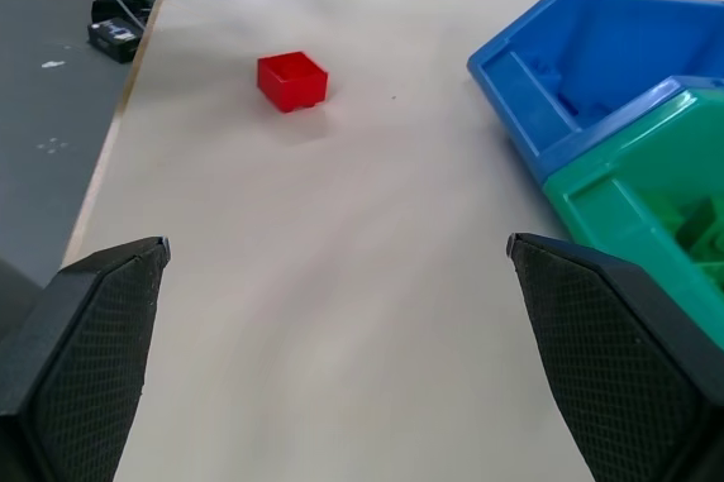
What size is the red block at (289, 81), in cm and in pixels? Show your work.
True size ≈ 4.2 cm
Edges: (259, 87), (326, 76)
Apparent size = √((326 - 259)² + (87 - 76)²) = 68 px
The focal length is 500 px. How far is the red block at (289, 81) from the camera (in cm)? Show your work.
Distance from the camera = focal length · true size / apparent size = 500 · 4.2 / 68 = 30.9 cm
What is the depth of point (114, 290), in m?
0.075
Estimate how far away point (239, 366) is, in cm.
17.8
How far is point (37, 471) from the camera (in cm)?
5.5
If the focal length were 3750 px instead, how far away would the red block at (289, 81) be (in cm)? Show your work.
Distance from the camera = focal length · true size / apparent size = 3750 · 4.2 / 68 = 231.6 cm
